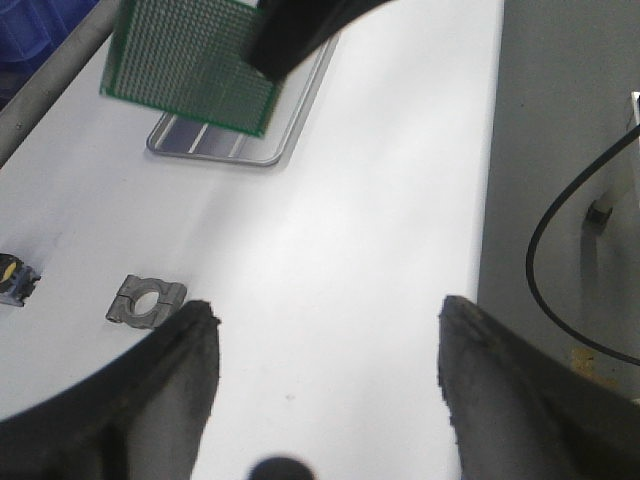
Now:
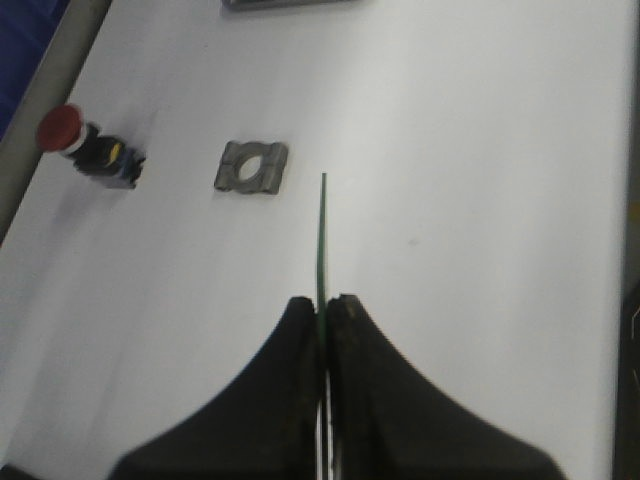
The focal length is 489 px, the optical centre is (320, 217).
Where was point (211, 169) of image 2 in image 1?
[106, 299]
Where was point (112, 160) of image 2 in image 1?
[5, 278]
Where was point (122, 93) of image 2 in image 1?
[30, 210]
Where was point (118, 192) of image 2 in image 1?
[4, 308]
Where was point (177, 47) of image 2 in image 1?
[96, 176]
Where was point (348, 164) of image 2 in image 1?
[239, 311]
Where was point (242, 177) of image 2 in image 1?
[136, 311]
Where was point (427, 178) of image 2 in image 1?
[306, 334]
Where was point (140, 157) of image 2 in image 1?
[36, 276]
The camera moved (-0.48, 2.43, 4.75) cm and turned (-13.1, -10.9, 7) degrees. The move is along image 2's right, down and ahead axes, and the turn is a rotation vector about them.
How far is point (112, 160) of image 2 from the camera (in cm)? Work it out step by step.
Same point in image 1: (5, 278)
Lens distortion: small
Corrected for the turn = (5, 278) rotated by (13.1, 10.9, -7) degrees = (128, 194)
Disparity in y = 194 − 160 = 34 px
Pixels from centre = 194 − 217 = -23 px
Depth = (focal length × move down − pixels from centre × move ahead) / disparity = (489 × 2.43 − (-23) × 4.75) / 34 = (1188.27 − (-109.25)) / 34 = 1297.52 / 34 = 38.2 cm
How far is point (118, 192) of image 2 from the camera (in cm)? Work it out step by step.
Same point in image 1: (4, 308)
Lens distortion: small
Corrected for the turn = (4, 308) rotated by (13.1, 10.9, -7) degrees = (133, 220)
Disparity in y = 220 − 192 = 28 px
Pixels from centre = 220 − 217 = 3 px
Depth = (focal length × move down − pixels from centre × move ahead) / disparity = (489 × 2.43 − 3 × 4.75) / 28 = (1188.27 − 14.25) / 28 = 1174.02 / 28 = 41.9 cm
